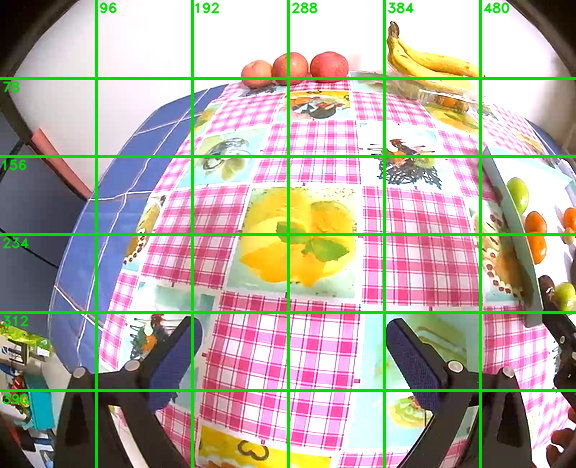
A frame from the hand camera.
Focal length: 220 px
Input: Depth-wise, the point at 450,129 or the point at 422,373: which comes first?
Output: the point at 422,373
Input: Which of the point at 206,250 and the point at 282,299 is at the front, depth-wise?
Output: the point at 282,299
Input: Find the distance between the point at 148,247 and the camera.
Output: 0.235 meters
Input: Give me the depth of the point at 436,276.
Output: 0.163 meters
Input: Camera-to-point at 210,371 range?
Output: 0.161 meters
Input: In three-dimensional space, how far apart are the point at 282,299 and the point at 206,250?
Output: 0.097 meters
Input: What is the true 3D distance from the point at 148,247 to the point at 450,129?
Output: 0.453 meters
